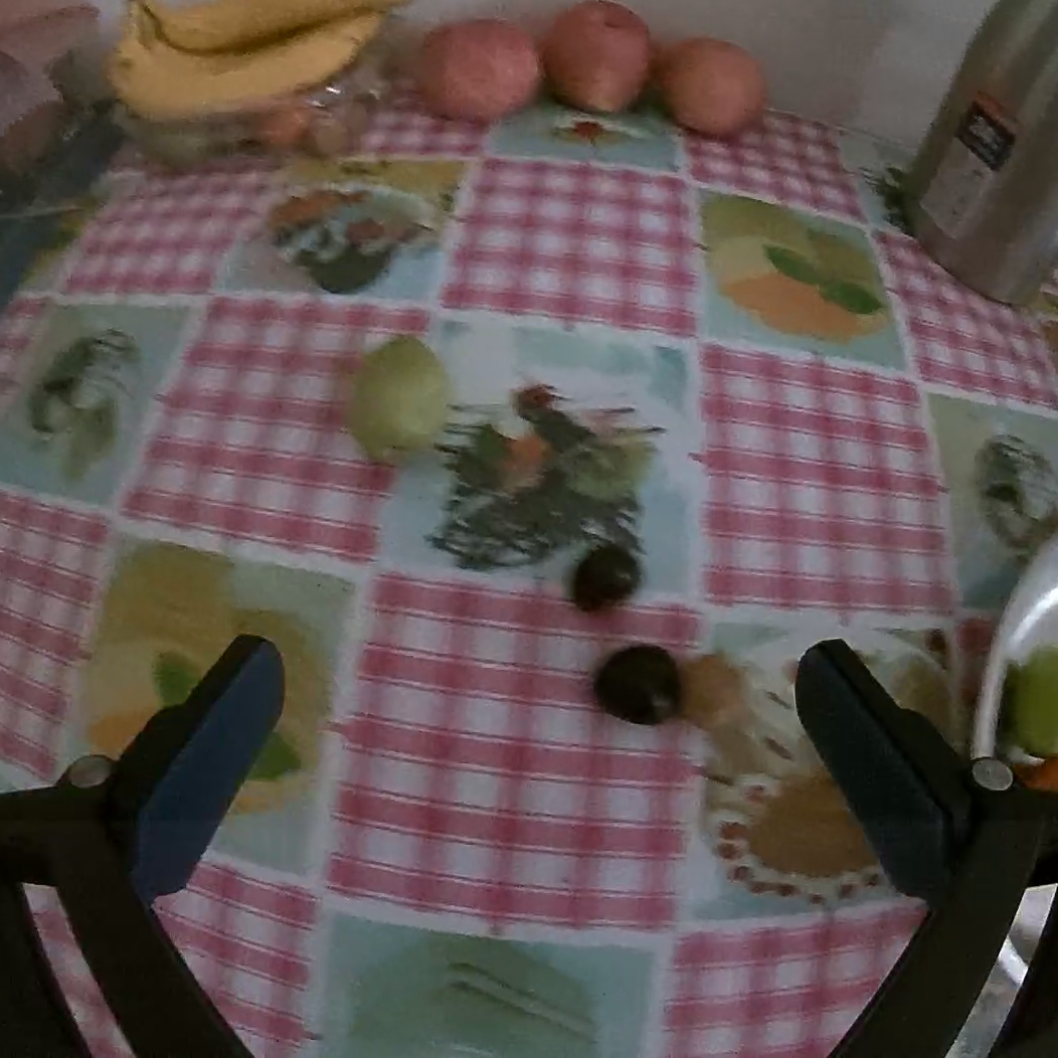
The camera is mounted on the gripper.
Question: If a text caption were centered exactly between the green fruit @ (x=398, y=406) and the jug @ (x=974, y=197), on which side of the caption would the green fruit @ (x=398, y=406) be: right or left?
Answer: left

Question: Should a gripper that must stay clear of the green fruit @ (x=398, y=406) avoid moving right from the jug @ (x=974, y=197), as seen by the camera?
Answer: no

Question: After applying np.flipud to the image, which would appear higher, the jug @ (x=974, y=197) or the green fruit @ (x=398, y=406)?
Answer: the green fruit

